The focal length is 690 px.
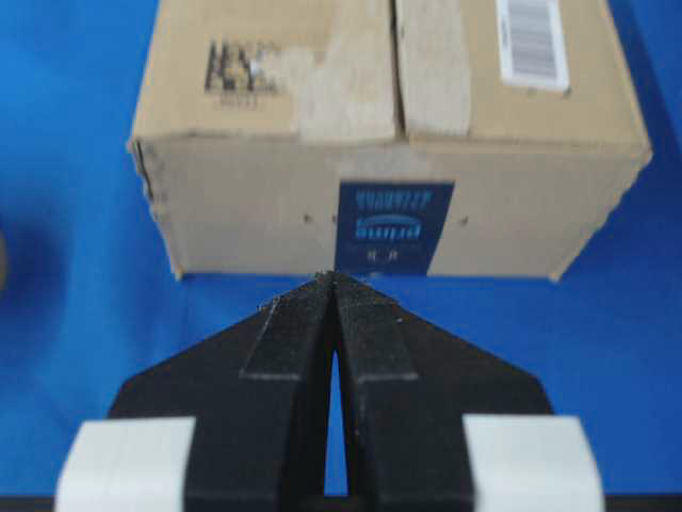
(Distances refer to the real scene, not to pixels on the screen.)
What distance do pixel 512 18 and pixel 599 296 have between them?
5.89 inches

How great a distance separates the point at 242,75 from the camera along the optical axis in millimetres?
274

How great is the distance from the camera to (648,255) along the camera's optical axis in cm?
37.4

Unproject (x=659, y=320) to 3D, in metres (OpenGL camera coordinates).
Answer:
(0.165, -0.029, -0.354)

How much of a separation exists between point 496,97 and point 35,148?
0.257 metres

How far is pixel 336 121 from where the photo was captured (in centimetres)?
26.3

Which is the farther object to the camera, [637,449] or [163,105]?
[637,449]

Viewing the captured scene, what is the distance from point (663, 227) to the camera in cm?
38.4

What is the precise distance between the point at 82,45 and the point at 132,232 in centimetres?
14.7

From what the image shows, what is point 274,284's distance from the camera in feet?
1.149

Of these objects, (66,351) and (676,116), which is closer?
(66,351)

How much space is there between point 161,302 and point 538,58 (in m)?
0.207

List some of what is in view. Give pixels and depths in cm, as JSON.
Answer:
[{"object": "blue label", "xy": [392, 226], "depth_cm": 31.2}]

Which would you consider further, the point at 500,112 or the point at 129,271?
the point at 129,271

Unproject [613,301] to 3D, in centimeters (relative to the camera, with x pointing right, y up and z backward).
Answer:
(14.3, -1.9, -35.8)

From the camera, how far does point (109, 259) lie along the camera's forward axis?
35.2 cm

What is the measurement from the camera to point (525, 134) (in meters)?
0.264

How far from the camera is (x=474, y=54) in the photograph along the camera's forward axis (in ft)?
0.929
